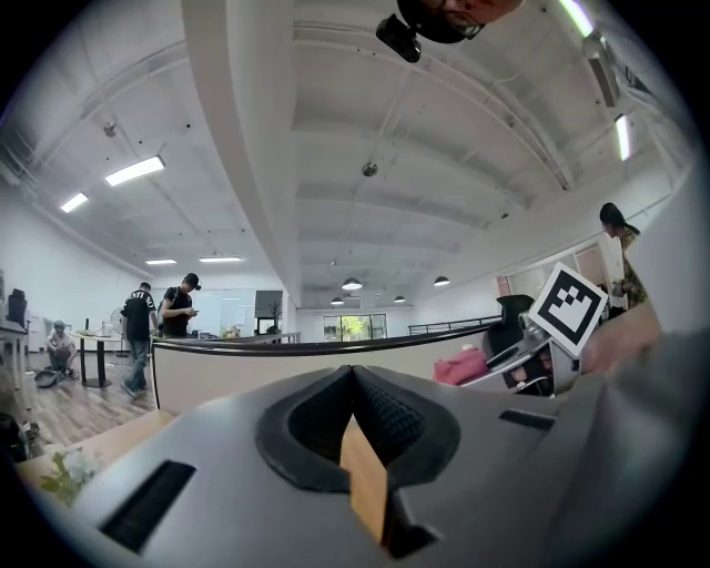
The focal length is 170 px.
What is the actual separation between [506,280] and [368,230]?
4799mm

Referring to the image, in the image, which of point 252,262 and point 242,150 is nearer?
point 242,150

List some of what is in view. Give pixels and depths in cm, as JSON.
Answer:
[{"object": "cloth", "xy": [460, 367], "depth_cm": 17.6}]

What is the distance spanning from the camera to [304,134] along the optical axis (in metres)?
1.801

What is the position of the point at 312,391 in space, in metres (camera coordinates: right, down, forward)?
(-0.019, 0.051, 0.071)

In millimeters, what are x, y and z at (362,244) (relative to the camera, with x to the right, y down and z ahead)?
(294, -1146, 4648)

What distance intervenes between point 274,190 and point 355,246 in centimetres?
328.1

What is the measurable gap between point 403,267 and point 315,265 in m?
3.155

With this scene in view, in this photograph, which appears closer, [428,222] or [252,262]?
[428,222]

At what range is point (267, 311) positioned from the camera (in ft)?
14.224

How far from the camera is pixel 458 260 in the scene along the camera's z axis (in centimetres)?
523.9

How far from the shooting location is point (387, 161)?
2.366 metres

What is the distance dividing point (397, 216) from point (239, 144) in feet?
11.814

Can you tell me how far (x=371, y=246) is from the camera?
188.52 inches

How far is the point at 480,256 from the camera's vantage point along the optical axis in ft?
14.895

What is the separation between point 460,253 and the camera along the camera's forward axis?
5061 mm

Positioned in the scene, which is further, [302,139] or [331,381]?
[302,139]

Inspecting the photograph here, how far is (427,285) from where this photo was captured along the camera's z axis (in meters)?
6.103
